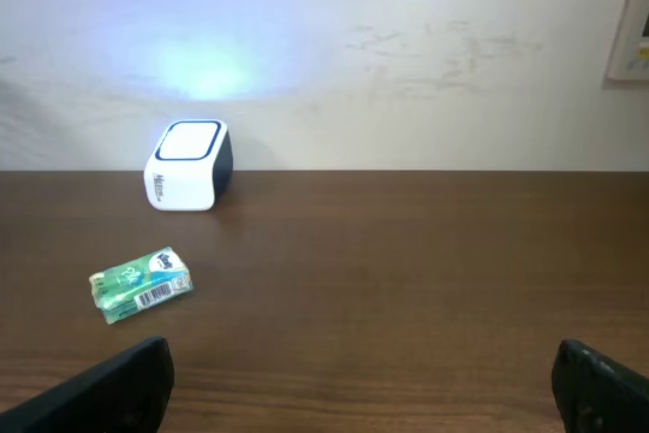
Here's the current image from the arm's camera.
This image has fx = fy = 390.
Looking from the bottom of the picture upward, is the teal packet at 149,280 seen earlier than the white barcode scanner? yes
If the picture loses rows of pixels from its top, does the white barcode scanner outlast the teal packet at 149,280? no
